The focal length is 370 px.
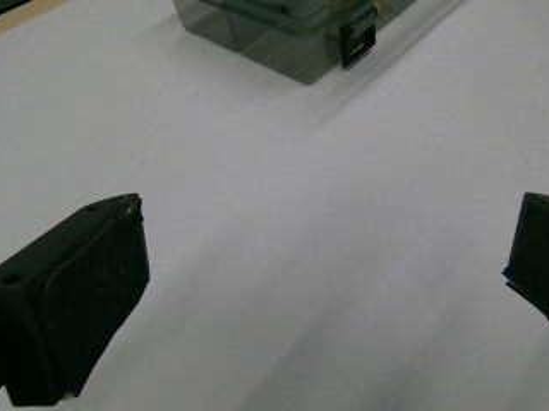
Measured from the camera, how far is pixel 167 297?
0.154 m

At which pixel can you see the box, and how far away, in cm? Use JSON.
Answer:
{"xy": [282, 33], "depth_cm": 20.1}

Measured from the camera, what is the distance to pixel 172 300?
0.153 metres

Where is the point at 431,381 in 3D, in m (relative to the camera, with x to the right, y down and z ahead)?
(0.052, 0.058, 0.119)

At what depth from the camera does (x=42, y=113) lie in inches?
9.64

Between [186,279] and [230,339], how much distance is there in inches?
1.30

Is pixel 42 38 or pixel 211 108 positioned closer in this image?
pixel 211 108

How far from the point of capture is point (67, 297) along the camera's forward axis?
6.7cm

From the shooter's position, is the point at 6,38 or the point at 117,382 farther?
the point at 6,38

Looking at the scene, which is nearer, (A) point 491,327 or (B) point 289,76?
(A) point 491,327

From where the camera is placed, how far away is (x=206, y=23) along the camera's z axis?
9.93 inches

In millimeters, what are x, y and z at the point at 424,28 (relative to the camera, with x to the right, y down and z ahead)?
(97, -115, 234)

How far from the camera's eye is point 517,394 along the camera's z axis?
4.43 inches

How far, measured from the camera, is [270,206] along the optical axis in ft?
0.564

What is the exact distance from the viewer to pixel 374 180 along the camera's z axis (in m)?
0.170

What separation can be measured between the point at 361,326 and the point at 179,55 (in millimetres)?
218

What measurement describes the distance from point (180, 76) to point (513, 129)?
0.197m

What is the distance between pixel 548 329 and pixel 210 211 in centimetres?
14.2
